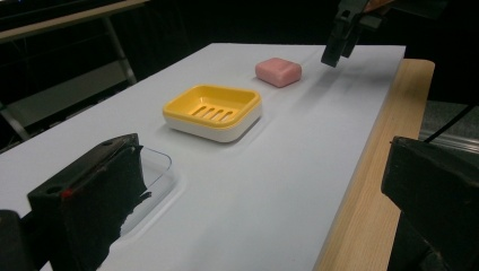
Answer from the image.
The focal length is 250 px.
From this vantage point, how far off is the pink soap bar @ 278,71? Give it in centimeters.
41.5 cm
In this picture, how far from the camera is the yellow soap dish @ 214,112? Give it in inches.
14.8 in
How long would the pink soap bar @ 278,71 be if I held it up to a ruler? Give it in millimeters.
81 mm
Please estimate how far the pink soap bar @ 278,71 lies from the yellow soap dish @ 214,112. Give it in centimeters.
13.3 cm
